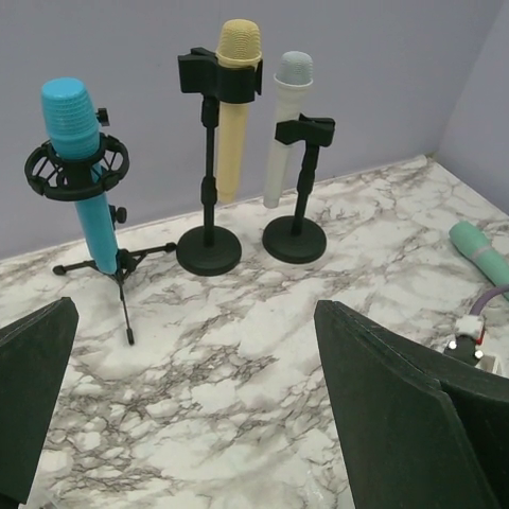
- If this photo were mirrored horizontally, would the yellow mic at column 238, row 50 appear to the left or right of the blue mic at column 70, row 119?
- Left.
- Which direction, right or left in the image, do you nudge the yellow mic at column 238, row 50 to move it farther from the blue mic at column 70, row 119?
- Right.
